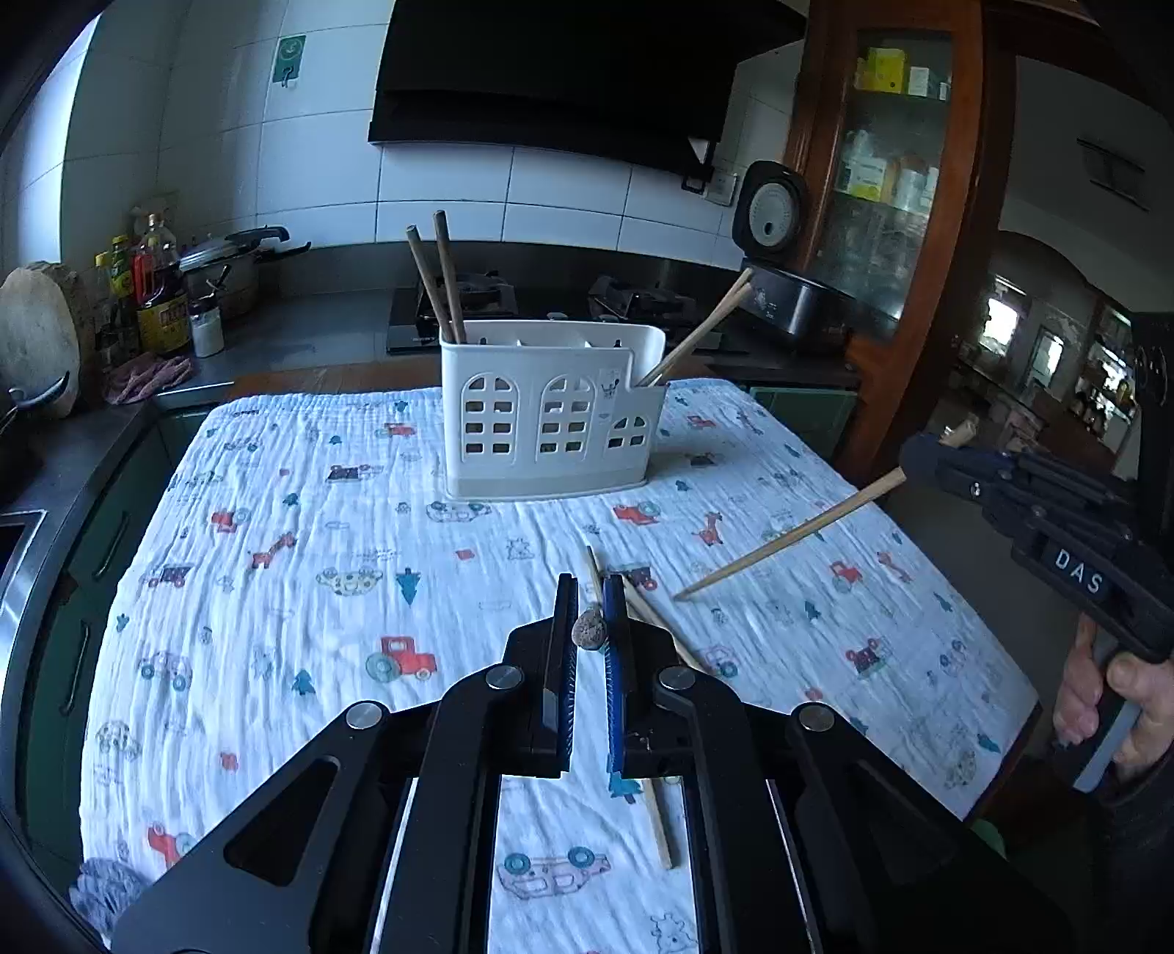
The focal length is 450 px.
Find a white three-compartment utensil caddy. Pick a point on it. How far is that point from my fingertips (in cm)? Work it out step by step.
Where the fingertips would meet: pixel (591, 592), depth: about 13.1 cm
White three-compartment utensil caddy: pixel (548, 412), depth: about 35.5 cm
Ahead = object depth - fingertip depth = 35.5 - 13.1 = 22.4 cm
Right of the fingertips: about -3.4 cm
Down from the fingertips: about -8.4 cm
Distance = sqrt(ahead^2 + right^2 + down^2) = sqrt(22.4^2 + (-3.4)^2 + (-8.4)^2) = 24.2 cm
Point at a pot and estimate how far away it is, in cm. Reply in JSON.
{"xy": [238, 249], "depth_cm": 64.0}
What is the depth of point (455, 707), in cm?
6.4
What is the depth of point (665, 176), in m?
1.060
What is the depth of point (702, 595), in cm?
33.1
